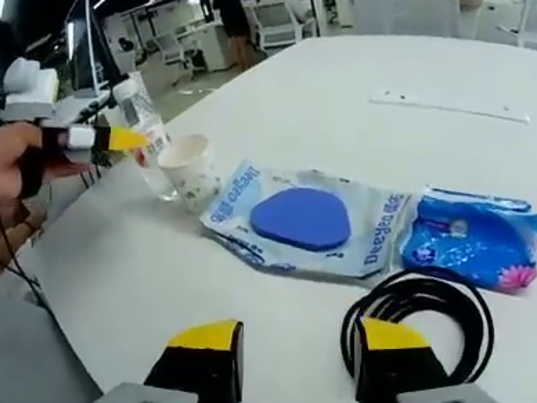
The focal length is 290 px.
Determine the vector, in centimeters, from the camera's origin to the cup, with components along x right, y down, z forward.
(-11.1, -3.0, 30.0)
x, y, z in centimeters of the small blue packet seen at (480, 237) relative to the camera (x right, y down, z forward)?
(17.4, 4.1, 22.2)
Report the vector from the camera to the bottle as three numbers in centimeters, with axes x right, y down, z forward.
(-20.6, -12.6, 32.7)
